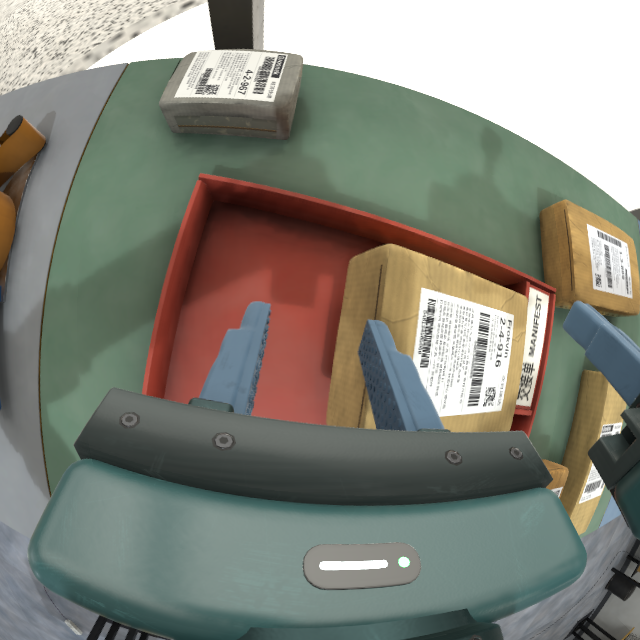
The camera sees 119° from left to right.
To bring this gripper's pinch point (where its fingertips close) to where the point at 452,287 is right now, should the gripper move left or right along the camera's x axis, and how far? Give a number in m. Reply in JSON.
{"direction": "right", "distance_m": 0.085}

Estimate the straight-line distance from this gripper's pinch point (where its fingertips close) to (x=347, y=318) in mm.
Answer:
48

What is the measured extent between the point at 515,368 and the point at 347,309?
0.492ft

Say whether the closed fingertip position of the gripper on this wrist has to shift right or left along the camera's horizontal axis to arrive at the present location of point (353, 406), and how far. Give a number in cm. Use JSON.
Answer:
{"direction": "right", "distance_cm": 2.1}

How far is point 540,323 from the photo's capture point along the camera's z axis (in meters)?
0.241

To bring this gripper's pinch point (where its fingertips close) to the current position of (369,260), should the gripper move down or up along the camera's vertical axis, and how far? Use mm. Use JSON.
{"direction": "up", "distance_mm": 39}

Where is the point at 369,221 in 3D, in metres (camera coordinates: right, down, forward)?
(0.037, -0.073, 0.218)

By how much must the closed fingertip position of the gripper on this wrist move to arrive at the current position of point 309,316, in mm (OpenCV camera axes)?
(-6, -7, 92)

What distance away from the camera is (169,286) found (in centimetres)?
19.5

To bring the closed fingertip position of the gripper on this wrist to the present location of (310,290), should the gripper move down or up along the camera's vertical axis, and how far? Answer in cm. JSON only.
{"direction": "up", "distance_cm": 2.8}

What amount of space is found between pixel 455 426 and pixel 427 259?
11.2cm

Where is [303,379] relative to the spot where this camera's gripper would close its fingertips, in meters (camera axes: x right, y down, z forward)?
(-0.011, 0.043, 0.090)

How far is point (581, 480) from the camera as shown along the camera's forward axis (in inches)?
9.89

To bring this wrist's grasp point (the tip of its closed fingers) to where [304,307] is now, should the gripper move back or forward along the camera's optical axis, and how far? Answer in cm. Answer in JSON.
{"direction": "forward", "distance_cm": 9.1}

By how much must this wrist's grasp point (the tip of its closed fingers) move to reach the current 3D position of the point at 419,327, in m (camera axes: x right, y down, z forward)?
(0.058, 0.000, 0.017)

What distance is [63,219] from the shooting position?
220 mm

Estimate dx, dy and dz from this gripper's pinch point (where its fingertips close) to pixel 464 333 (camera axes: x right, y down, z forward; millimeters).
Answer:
(96, 4, 33)

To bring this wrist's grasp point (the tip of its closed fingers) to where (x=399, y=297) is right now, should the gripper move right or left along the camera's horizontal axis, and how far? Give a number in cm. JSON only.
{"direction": "right", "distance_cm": 4.5}

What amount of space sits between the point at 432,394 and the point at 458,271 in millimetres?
79

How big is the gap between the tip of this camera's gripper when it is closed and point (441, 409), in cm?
9.8
